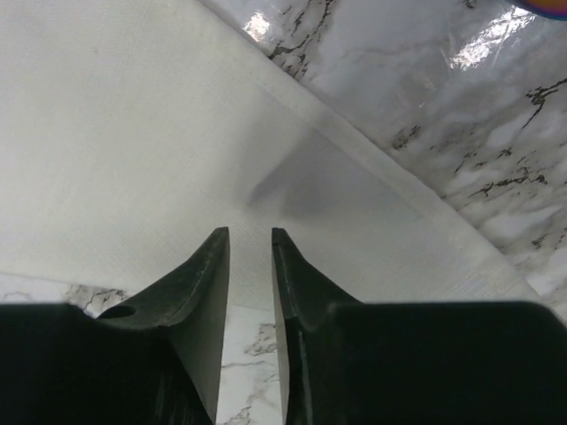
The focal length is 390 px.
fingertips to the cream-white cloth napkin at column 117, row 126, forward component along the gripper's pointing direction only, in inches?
Something like 1.6 inches.
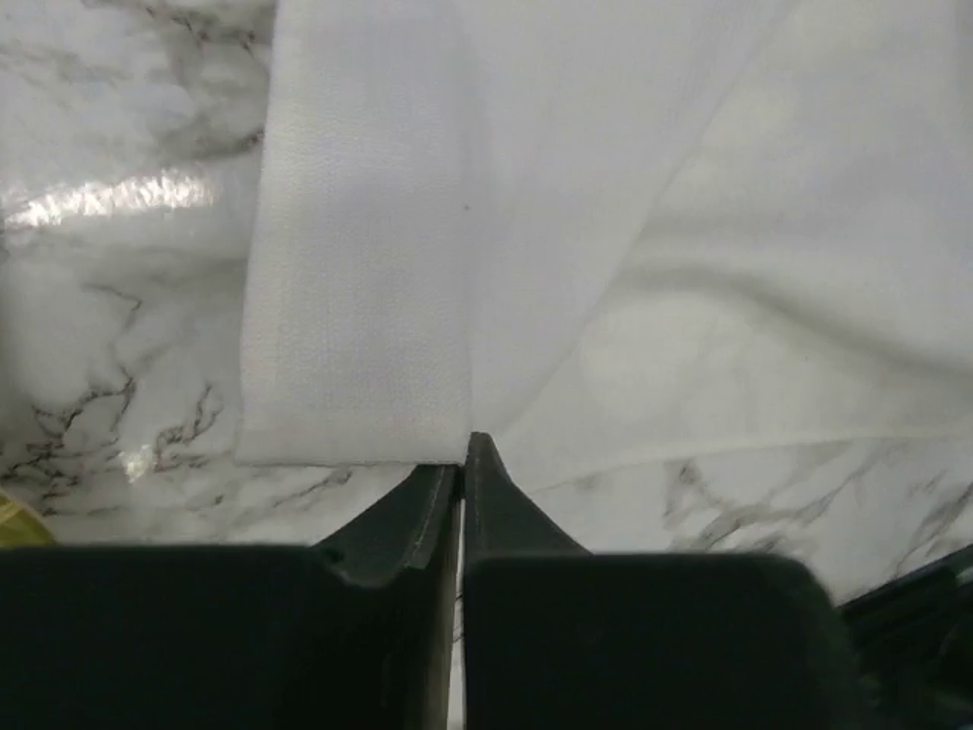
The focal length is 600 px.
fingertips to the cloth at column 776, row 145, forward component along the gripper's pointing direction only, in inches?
Something like 7.1 inches.
